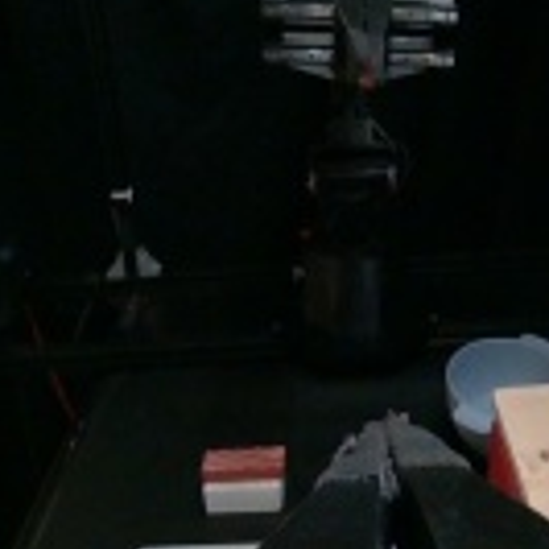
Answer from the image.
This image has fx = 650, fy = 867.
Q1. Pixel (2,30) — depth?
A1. I'd say 36.6 in.

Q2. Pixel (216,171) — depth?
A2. I'd say 37.1 in.

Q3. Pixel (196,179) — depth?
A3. I'd say 37.3 in.

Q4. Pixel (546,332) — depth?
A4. I'd say 30.1 in.

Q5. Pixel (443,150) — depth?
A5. I'd say 35.2 in.

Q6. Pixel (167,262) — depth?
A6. I'd say 38.8 in.

